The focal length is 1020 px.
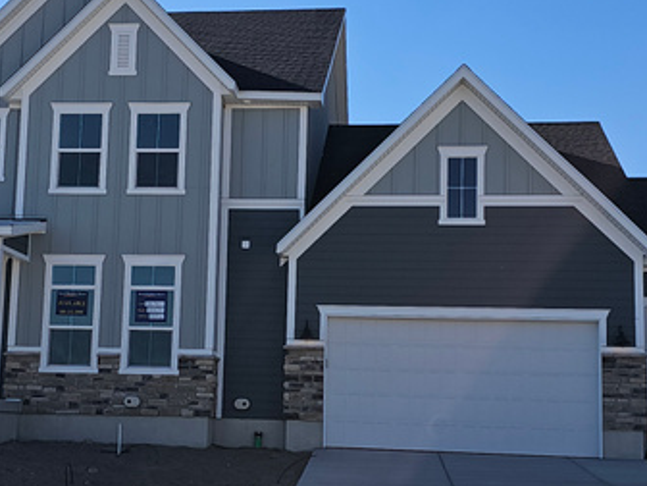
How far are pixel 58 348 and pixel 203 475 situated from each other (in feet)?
14.4

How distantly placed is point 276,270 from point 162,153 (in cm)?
285

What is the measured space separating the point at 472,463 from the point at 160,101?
8.01m

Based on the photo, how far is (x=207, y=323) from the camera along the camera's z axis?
17.0 metres

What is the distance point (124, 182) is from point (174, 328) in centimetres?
273

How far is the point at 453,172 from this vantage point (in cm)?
1721

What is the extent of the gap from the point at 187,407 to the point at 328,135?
7.19 meters

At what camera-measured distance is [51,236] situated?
57.3ft

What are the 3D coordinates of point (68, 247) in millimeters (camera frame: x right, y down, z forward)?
(-4425, 80, 17404)

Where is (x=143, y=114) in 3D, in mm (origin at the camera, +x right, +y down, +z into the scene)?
(-3152, -2240, 17720)

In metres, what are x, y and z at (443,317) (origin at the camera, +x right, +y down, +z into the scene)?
(1.96, 1.22, 16.76)

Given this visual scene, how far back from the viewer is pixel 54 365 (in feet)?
56.0

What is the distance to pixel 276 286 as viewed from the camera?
17.4 metres

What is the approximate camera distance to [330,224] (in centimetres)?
1707

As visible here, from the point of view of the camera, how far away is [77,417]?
1683 cm

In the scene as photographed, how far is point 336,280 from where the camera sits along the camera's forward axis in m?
17.0

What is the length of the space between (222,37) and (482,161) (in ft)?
20.0

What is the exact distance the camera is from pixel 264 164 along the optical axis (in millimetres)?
17864
